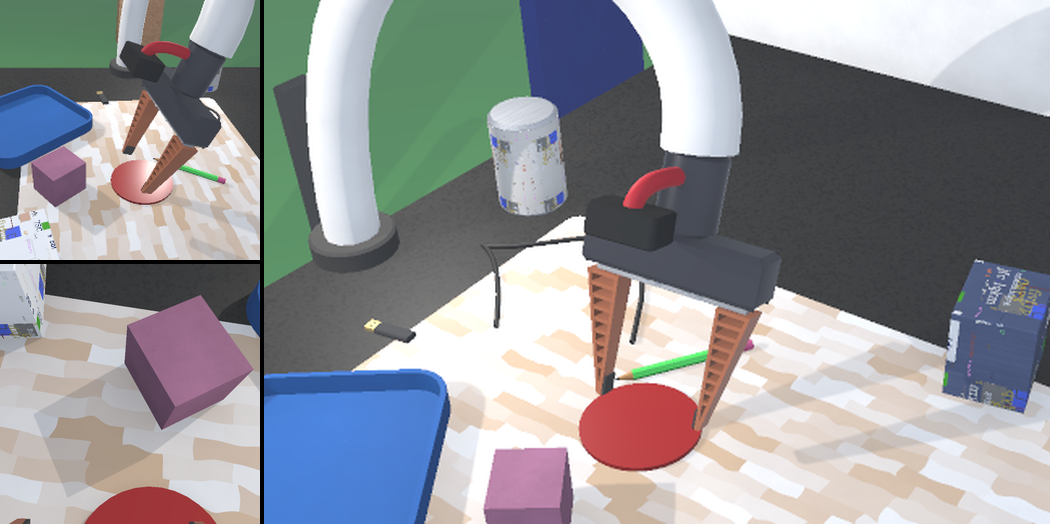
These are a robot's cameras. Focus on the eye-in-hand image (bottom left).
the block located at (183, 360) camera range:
18 centimeters
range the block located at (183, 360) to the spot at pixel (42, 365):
11 centimeters
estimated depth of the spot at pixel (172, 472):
21 centimeters
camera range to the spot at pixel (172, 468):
21 centimeters
